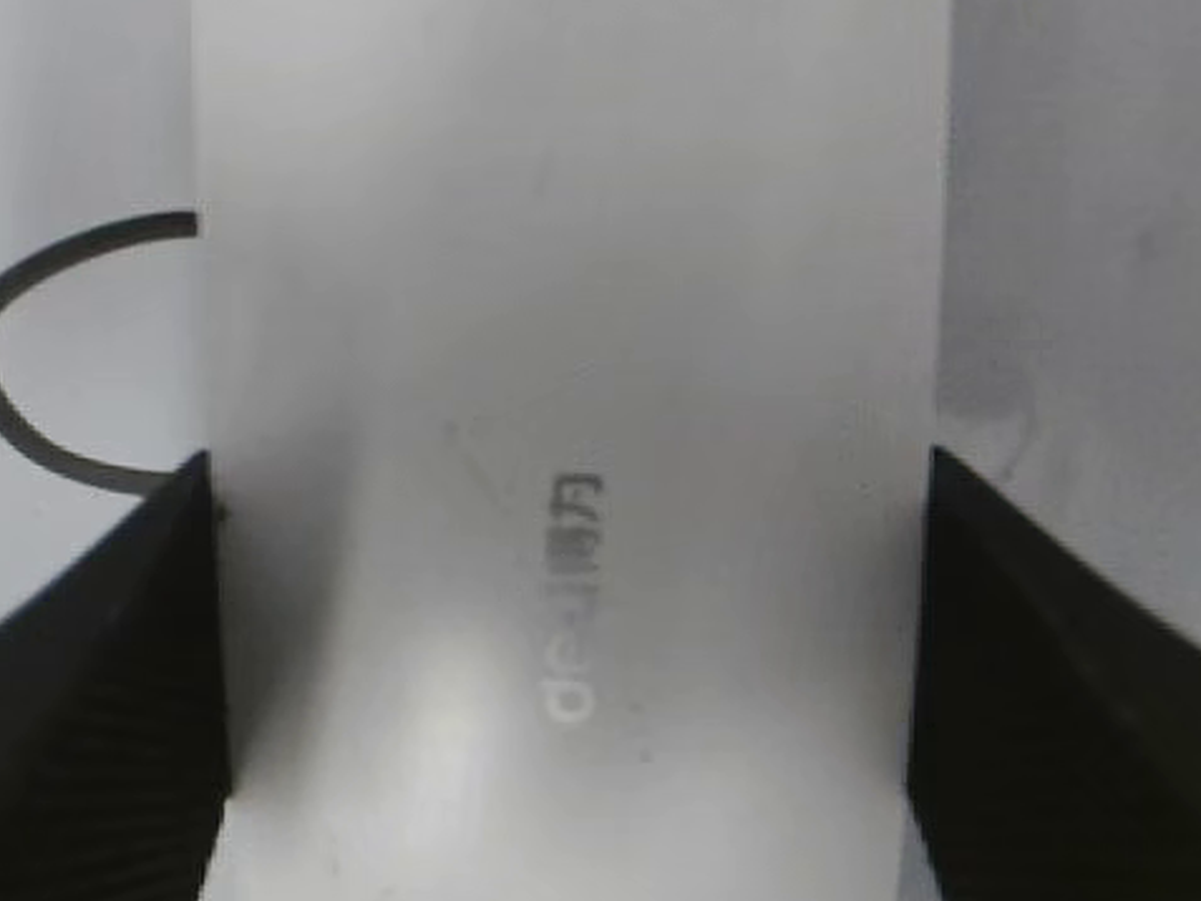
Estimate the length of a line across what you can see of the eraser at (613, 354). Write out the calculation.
Real size: about 6.3 cm
Opposite edges: (212, 354), (932, 354)
Size in pixels = 932 - 212 = 720 px
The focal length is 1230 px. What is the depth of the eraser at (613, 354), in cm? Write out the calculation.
Depth = focal length * real size / size in pixels = 1230 * 6.3 / 720 = 10.8 cm
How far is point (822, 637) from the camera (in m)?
0.111
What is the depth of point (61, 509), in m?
0.148
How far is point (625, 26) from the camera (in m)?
0.105
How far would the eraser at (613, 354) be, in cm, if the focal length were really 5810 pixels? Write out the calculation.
Depth = focal length * real size / size in pixels = 5810 * 6.3 / 720 = 50.8 cm
